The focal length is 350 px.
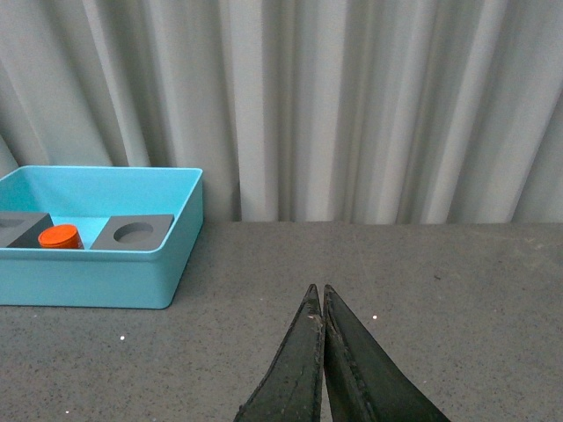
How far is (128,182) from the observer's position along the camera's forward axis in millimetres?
609

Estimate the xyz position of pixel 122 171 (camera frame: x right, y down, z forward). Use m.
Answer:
(-0.275, -0.075, 0.600)

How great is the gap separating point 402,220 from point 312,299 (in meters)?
0.624

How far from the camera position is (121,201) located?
0.627 metres

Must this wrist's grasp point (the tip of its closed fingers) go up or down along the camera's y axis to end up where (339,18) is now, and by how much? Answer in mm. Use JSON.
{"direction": "up", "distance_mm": 293}

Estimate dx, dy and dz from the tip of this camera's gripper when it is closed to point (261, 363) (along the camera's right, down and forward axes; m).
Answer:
(-0.031, 0.142, 0.286)

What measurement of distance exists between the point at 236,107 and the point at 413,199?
36.6 centimetres

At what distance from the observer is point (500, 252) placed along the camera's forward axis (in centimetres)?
56.8

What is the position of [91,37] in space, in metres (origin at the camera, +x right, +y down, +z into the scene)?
(-0.286, -0.266, 0.518)

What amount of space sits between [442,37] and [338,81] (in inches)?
6.63

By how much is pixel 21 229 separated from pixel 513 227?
791 mm

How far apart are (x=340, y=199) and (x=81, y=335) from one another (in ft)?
1.499

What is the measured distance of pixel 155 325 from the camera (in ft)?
1.415

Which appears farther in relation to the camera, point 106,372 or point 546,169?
point 546,169

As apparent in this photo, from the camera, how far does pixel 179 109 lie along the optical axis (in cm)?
55.6

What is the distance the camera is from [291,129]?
59.8 cm

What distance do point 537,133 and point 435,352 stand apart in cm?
42.5

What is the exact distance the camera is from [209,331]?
1.389 ft

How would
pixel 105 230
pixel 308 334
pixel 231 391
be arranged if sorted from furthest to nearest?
pixel 105 230
pixel 231 391
pixel 308 334

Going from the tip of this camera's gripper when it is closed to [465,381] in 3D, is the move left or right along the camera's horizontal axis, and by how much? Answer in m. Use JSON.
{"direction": "right", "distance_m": 0.187}

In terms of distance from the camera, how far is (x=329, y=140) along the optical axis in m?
0.574

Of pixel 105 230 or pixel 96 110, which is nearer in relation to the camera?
pixel 105 230

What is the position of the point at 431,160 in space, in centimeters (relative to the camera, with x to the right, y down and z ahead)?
(26.5, -9.8, 62.0)

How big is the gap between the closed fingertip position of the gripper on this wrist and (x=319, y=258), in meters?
0.456

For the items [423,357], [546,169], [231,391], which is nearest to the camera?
[231,391]

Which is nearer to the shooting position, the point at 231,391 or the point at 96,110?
the point at 231,391

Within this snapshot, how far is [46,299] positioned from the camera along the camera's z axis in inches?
17.56
